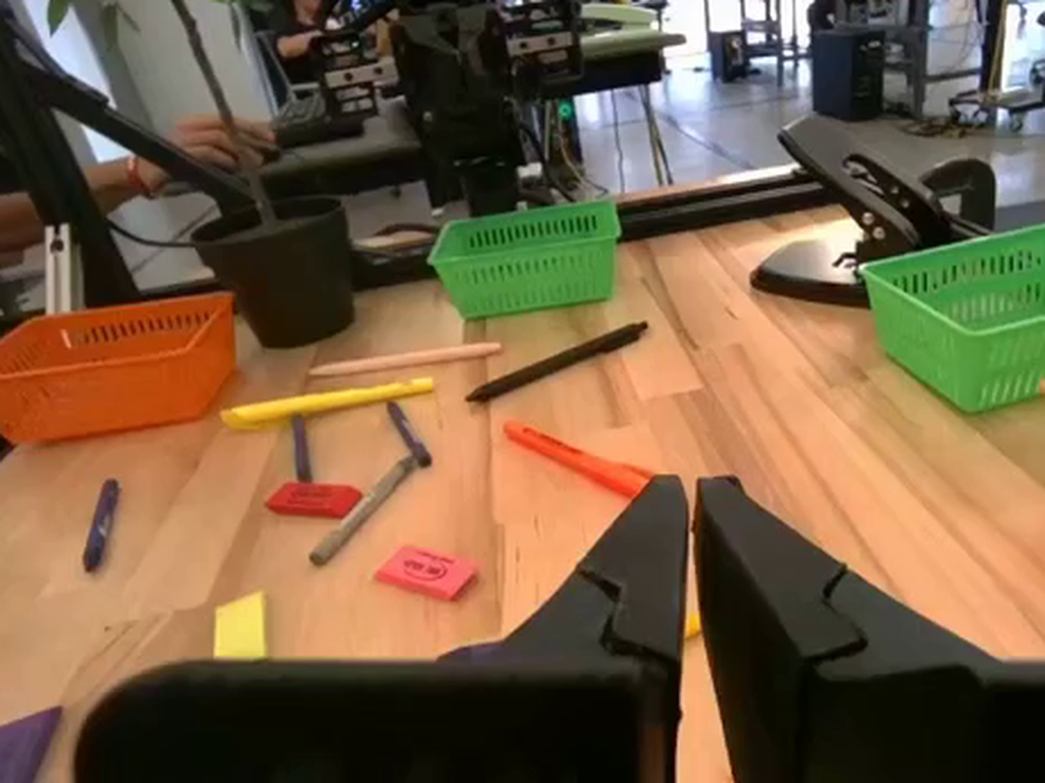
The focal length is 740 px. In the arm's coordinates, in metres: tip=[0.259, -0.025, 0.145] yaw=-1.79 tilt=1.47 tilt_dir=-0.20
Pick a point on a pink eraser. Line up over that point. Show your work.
Pink eraser: pixel (437, 575)
Spot straight below the gripper: below the picture
Gap right in the picture ≈ -0.117 m
Gap up in the picture ≈ 0.168 m
Picture right, in the arm's axes = (cos(yaw), sin(yaw)) = (cos(-1.79), sin(-1.79)) = (-0.217, -0.976)
Picture up, in the arm's axes = (-sin(yaw), cos(yaw)) = (0.976, -0.217)
Move = gap right · picture right + gap up · picture up = -0.117 · (-0.217, -0.976) + 0.168 · (0.976, -0.217) = (0.189, 0.078) m
Target = tip + move = (0.259, -0.025) + (0.189, 0.078) = (0.448, 0.053) m
Length of the move = √(0.189² + 0.078²) = 0.204 m
Already lined up (within 0.02 m)? 0.204 ≥ 0.02, so no
